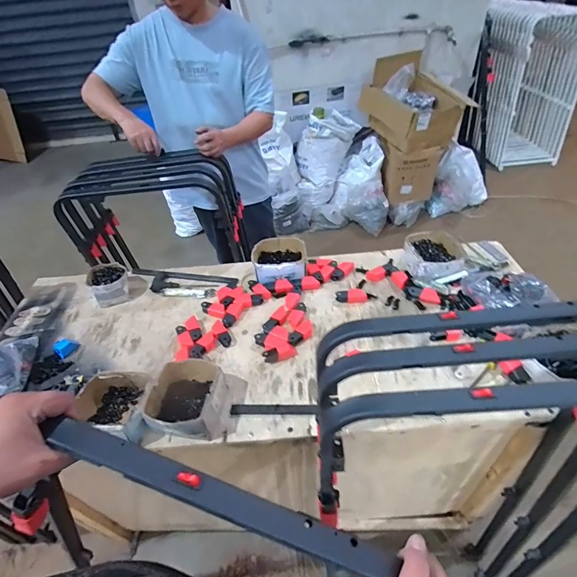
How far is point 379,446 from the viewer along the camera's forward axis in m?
0.824

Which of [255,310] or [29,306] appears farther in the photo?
[29,306]

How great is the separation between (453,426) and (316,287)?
0.523 m

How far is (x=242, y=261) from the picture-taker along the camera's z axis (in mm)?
1234

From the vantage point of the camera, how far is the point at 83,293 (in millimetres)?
1156

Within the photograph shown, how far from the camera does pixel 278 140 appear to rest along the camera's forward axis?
2.581 metres

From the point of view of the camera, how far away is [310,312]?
101.9 centimetres

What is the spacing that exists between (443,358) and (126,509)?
117.3 cm

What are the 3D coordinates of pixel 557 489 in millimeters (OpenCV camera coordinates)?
(587, 438, 776)

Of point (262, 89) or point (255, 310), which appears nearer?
point (255, 310)

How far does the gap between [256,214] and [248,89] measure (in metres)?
0.487

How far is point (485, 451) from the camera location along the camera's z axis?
90.9 cm

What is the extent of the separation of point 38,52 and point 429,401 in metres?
0.890

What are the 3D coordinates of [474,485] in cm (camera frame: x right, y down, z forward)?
(55.1, 58.4, 105.5)

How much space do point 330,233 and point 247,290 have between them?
171.1 cm

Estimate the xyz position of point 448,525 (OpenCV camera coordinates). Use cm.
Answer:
(52.9, 78.3, 117.6)

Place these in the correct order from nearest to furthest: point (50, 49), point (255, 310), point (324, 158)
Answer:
1. point (50, 49)
2. point (255, 310)
3. point (324, 158)

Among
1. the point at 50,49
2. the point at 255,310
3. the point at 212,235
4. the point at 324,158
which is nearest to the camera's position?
the point at 50,49

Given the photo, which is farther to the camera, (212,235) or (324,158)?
(324,158)

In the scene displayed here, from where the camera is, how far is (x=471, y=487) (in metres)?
1.069

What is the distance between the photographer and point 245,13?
2357mm

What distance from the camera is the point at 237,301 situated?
1.045 metres

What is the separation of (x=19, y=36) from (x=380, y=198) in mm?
2438
